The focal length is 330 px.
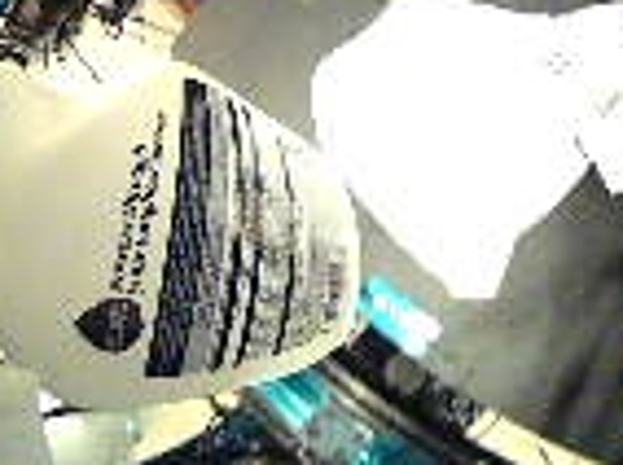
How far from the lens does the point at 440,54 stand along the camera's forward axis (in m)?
0.291

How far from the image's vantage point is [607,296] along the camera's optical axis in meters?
0.242

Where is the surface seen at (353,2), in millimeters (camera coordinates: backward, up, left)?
(-366, 303, -47)

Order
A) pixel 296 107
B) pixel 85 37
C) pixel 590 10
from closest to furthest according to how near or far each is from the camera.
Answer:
pixel 590 10
pixel 296 107
pixel 85 37

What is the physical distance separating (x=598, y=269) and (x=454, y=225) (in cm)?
14.8

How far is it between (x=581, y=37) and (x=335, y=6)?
1.062 ft

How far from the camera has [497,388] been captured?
11.67 inches

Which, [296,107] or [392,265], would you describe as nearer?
[392,265]

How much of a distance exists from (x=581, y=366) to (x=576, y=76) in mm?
274

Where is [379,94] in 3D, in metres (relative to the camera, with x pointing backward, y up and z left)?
(-0.331, 0.147, -0.072)

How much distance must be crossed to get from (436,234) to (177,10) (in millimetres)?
1874

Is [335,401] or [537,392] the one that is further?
[335,401]

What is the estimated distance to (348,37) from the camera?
0.369m

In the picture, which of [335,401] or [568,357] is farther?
[335,401]

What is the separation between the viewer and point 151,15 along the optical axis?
203.1 centimetres

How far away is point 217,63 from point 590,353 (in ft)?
2.029

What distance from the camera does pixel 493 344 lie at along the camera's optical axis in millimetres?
298

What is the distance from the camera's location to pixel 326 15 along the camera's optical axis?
1.269ft

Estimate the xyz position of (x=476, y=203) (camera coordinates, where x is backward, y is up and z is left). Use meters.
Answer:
(-0.288, 0.020, -0.152)

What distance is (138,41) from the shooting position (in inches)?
81.15

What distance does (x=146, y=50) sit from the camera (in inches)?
77.93

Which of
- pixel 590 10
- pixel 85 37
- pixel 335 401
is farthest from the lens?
pixel 85 37

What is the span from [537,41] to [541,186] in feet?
0.441
